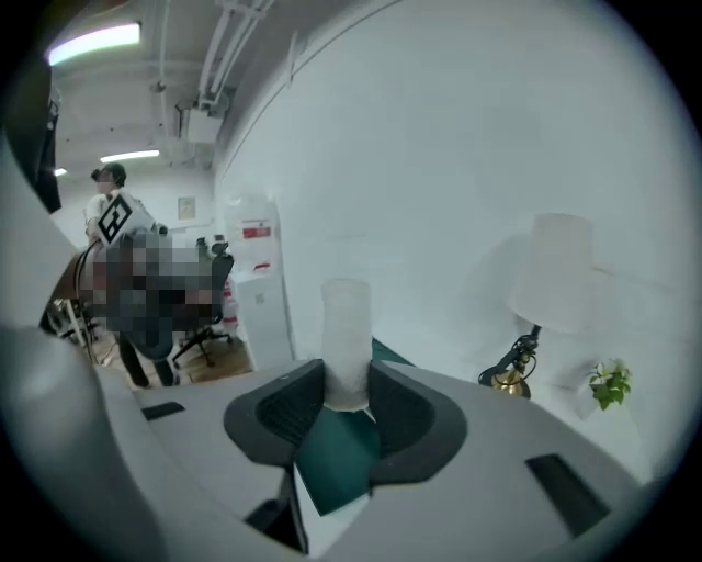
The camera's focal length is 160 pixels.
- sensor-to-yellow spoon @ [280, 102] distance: Not in the image.
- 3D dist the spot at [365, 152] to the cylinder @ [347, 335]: 613 millimetres.
